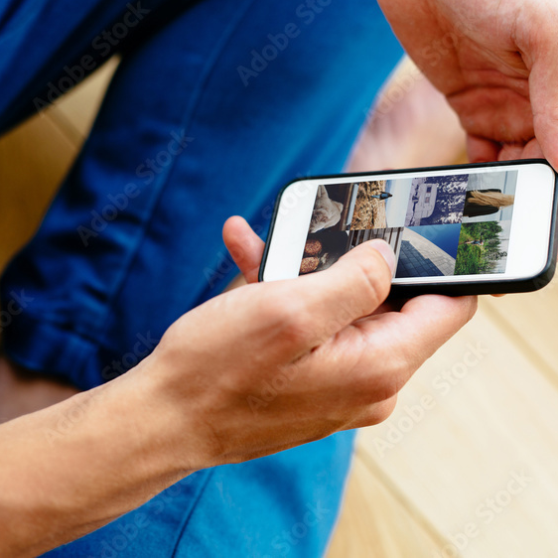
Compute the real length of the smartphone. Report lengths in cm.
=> 12.8 centimeters
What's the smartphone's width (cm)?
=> 5.5 centimeters
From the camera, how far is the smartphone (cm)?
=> 43.7 centimeters
